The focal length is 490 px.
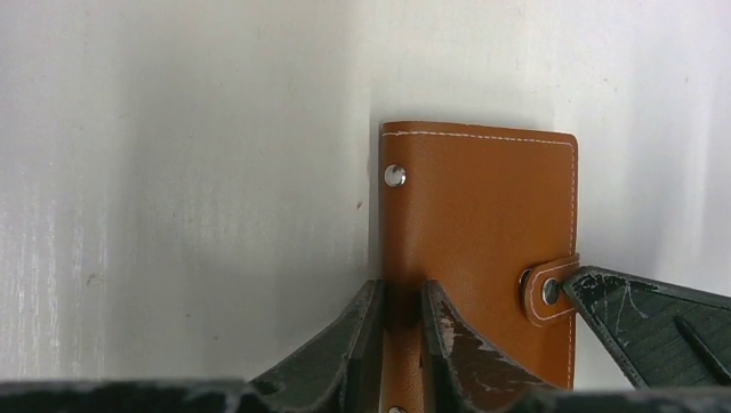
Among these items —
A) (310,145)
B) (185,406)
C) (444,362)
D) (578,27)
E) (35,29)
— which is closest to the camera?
(185,406)

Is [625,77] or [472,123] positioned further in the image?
[625,77]

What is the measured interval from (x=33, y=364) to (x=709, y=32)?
30.8 centimetres

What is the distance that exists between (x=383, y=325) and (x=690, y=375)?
98 millimetres

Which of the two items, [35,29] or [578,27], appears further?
[578,27]

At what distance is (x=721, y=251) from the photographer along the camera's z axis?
0.263 m

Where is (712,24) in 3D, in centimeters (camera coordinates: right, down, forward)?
(18.0, -9.5, 24.5)

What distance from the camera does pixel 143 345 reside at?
0.378ft

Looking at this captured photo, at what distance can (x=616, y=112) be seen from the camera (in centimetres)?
20.5

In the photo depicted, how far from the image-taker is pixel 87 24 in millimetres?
109

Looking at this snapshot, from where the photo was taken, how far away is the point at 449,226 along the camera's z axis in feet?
0.479

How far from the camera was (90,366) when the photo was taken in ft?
0.362

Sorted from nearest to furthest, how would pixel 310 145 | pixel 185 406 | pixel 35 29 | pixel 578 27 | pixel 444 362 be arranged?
pixel 185 406 → pixel 444 362 → pixel 35 29 → pixel 310 145 → pixel 578 27

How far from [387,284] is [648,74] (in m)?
0.165

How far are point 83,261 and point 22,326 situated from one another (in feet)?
0.055

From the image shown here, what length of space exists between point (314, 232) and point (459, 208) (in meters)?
0.044

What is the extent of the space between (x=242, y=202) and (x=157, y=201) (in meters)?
0.020

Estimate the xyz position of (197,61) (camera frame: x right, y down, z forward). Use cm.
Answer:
(-3.9, -3.4, 12.0)

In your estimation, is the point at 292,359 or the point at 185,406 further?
the point at 292,359

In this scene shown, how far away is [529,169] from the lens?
0.158m

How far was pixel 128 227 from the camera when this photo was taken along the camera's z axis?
0.113 m

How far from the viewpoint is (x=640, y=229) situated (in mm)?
219

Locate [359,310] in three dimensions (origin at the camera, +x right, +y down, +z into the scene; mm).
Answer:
(-1, 24, 115)
